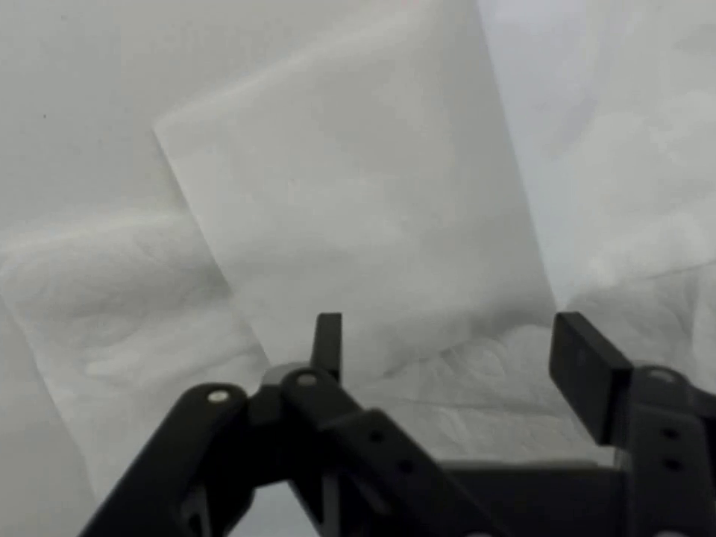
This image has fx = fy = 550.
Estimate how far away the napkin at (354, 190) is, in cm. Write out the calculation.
Physical size ≈ 13.0 cm
Endpoints: (307, 45), (411, 360)
Size in pixels = √((411 − 307)² + (360 − 45)²) = 332 px
Distance = focal length × physical size ÷ size in pixels = 550 × 13.0 ÷ 332 = 21.5 cm
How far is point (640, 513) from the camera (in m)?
0.075
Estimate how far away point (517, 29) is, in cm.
19.0
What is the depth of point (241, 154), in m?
0.197
